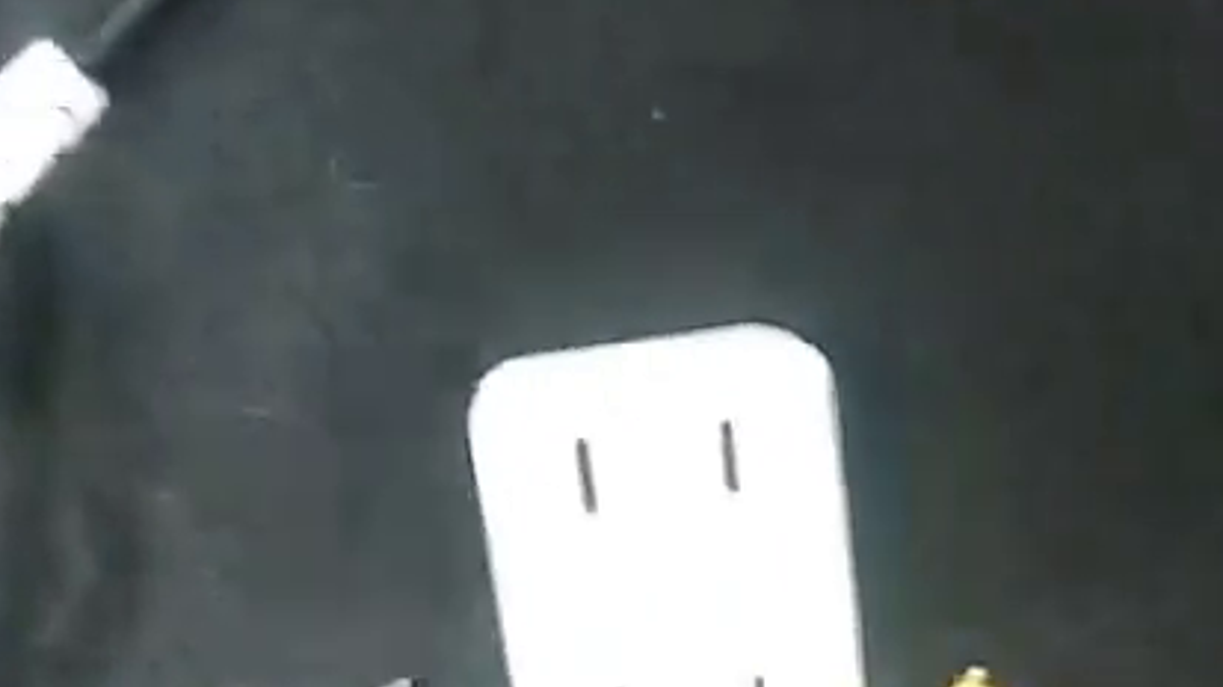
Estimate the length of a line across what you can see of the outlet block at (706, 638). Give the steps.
Real size ≈ 3.0 cm
Edge pixels: (508, 668), (856, 616)
Size in the image = √((856 − 508)² + (668 − 616)²) = 352 px
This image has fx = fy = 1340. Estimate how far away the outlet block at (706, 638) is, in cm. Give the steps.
Depth = focal length × real size ÷ size in the image = 1340 × 3.0 ÷ 352 = 11.4 cm
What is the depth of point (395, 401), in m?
0.132
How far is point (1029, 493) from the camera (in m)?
0.130
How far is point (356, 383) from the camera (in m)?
0.132
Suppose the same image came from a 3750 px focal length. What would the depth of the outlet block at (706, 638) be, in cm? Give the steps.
Depth = focal length × real size ÷ size in the image = 3750 × 3.0 ÷ 352 = 32.0 cm
